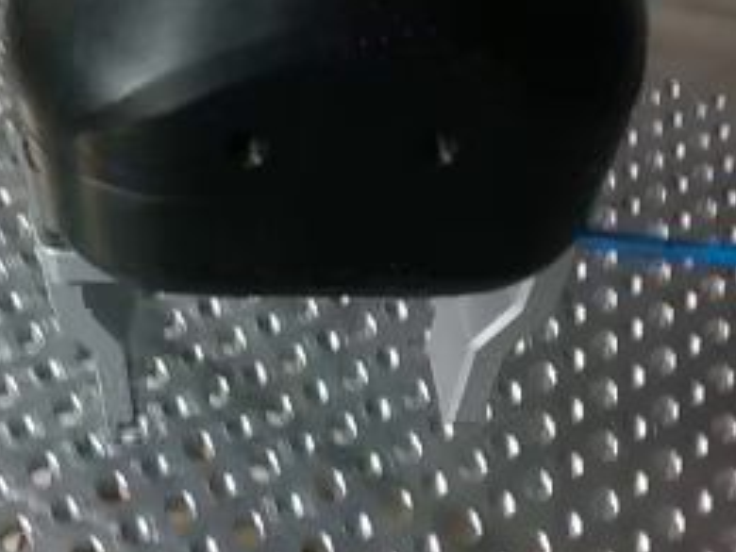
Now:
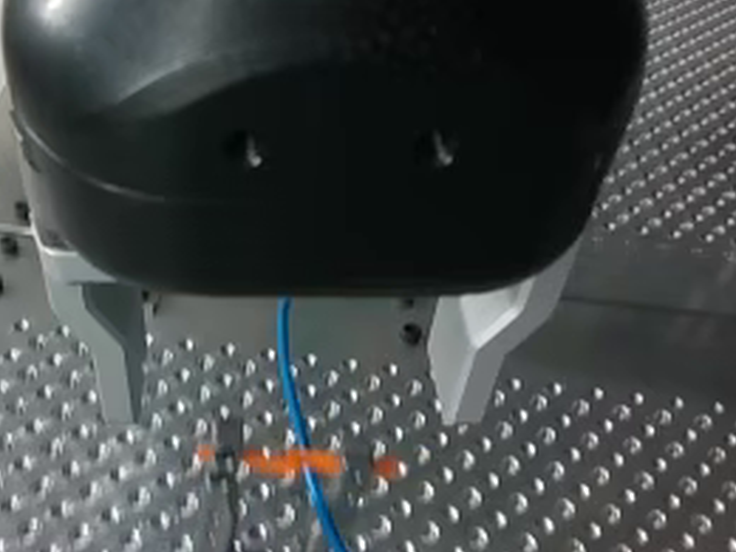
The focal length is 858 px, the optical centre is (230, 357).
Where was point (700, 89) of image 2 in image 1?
out of view
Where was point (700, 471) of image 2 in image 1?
[723, 170]
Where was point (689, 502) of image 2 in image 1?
[698, 191]
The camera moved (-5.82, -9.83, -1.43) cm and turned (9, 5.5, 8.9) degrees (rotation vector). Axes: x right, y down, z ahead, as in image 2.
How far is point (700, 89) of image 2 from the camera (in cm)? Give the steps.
Same point in image 1: out of view, so can't triangulate
Estimated depth: about 65.0 cm
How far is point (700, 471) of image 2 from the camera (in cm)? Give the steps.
Same point in image 1: (723, 170)
Lens distortion: small
With the camera's turn undone = (723, 170) rotated by (-9, -5.5, -8.9) degrees = (586, 250)
Shift in y = 250 - 471 = -221 px
Pixels from centre = 250 - 357 = -107 px
Depth = (focal length * move down - pixels from centre * move ahead) / shift = (858 * (-9.83) - (-107) * (-1.43)) / (-221) = (-8434.14 - 153.01) / (-221) = -8587.15 / (-221) = 38.9 cm
